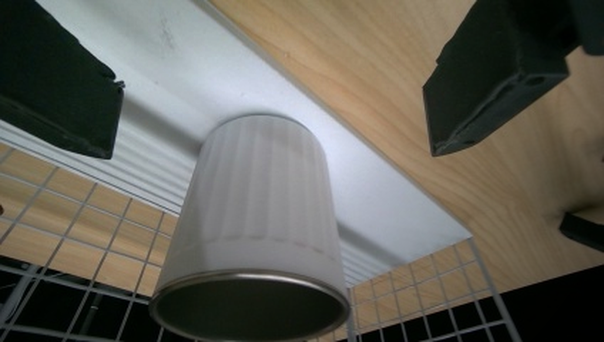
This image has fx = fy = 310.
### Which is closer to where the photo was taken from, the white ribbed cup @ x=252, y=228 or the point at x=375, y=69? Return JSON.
{"value": "white ribbed cup @ x=252, y=228"}

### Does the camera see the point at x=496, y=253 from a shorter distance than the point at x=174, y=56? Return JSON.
{"value": false}

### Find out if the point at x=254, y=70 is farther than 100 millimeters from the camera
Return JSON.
{"value": true}

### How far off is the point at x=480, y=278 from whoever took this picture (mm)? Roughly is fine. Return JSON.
{"value_mm": 386}

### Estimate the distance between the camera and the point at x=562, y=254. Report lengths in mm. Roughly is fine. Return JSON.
{"value_mm": 345}

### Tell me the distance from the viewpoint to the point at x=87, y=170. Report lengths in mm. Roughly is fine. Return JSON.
{"value_mm": 225}

